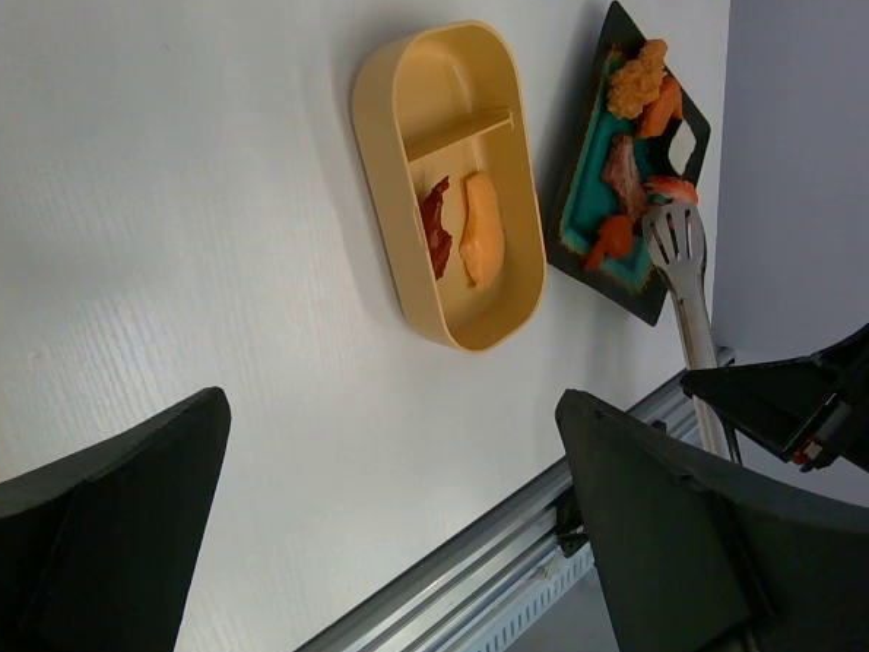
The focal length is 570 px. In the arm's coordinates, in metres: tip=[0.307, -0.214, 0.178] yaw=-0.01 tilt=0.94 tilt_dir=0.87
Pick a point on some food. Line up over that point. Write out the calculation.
Food: pixel (484, 241)
Going straight down, the gripper lands at: (171, 315)
Offset right in the image ≈ 0.204 m
Offset up in the image ≈ 0.031 m
Image right, in the arm's axes = (cos(yaw), sin(yaw)) = (cos(-0.01), sin(-0.01)) = (1.000, -0.010)
Image up, in the arm's axes = (-sin(yaw), cos(yaw)) = (0.010, 1.000)
Move = offset right · image right + offset up · image up = 0.204 · (1.000, -0.010) + 0.031 · (0.010, 1.000) = (0.204, 0.029) m
New position = tip + move = (0.307, -0.214) + (0.204, 0.029) = (0.511, -0.185) m
Length of the move = √(0.204² + 0.029²) = 0.206 m
Lined up before the move (within 0.02 m)? 0.206 ≥ 0.02, so no
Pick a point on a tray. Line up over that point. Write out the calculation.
Tray: pixel (438, 111)
Going straight down, the gripper lands at: (171, 315)
Offset right in the image ≈ 0.167 m
Offset up in the image ≈ 0.112 m
Image right, in the arm's axes = (cos(yaw), sin(yaw)) = (cos(-0.01), sin(-0.01)) = (1.000, -0.010)
Image up, in the arm's axes = (-sin(yaw), cos(yaw)) = (0.010, 1.000)
Move = offset right · image right + offset up · image up = 0.167 · (1.000, -0.010) + 0.112 · (0.010, 1.000) = (0.168, 0.110) m
New position = tip + move = (0.307, -0.214) + (0.168, 0.110) = (0.475, -0.104) m
Length of the move = √(0.168² + 0.110²) = 0.201 m
Lined up before the move (within 0.02 m)? 0.201 ≥ 0.02, so no
